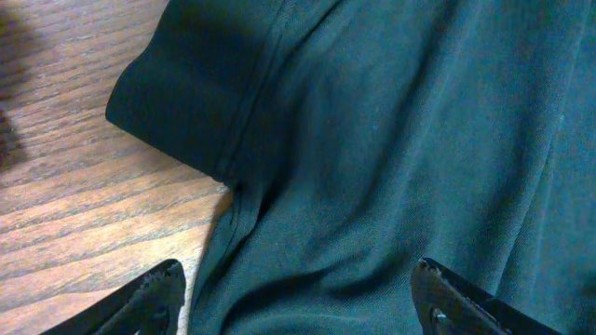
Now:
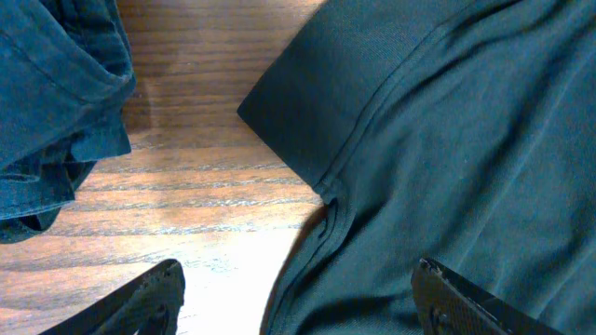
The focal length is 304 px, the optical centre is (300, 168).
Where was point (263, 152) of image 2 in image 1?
[156, 154]
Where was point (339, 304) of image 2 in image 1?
[269, 287]
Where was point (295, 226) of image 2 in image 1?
[208, 220]
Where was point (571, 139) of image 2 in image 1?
[494, 58]
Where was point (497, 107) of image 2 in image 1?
[401, 44]
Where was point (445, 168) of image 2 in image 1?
[354, 124]
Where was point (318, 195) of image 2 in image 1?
[222, 184]
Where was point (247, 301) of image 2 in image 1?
hidden
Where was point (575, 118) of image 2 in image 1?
[494, 34]
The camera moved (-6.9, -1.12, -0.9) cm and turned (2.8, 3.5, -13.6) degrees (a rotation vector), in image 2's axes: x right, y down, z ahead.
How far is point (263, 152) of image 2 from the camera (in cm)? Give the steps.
Match in image 1: (156, 154)
Lens distortion: small
Corrected for the turn = (156, 154) rotated by (-2.8, -3.5, 13.6) degrees = (139, 132)
Disparity in x = 139 - 263 = -124 px
Pixels from centre = 139 - 300 = -161 px
Depth = (focal length × move right - pixels from centre × move ahead) / disparity = (304 × (-6.9) - (-161) × (-0.9)) / (-124) = (-2097.6 - 144.9) / (-124) = -2242.5 / (-124) = 18.1 cm
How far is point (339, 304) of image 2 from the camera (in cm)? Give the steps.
Match in image 1: (269, 287)
Lens distortion: small
Corrected for the turn = (269, 287) rotated by (-2.8, -3.5, 13.6) degrees = (220, 292)
Disparity in x = 220 - 339 = -119 px
Pixels from centre = 220 - 300 = -80 px
Depth = (focal length × move right - pixels from centre × move ahead) / disparity = (304 × (-6.9) - (-80) × (-0.9)) / (-119) = (-2097.6 - 72) / (-119) = -2169.6 / (-119) = 18.2 cm
